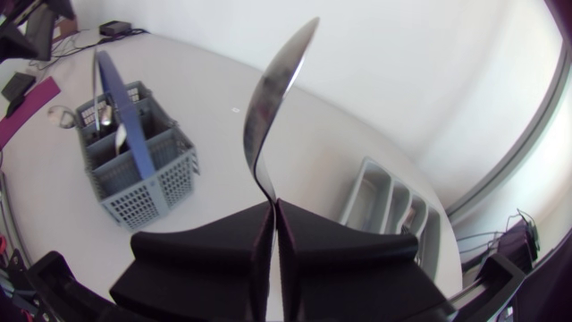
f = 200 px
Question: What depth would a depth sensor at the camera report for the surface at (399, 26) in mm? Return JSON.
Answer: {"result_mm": 445}

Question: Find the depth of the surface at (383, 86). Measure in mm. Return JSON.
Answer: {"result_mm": 587}

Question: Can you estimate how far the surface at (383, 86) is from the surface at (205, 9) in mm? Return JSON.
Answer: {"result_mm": 730}

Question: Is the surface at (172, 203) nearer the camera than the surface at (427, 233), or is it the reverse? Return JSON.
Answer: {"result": "surface at (172, 203)"}

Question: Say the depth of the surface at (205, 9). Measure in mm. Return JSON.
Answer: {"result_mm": 626}

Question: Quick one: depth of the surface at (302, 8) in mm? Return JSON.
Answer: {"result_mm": 530}

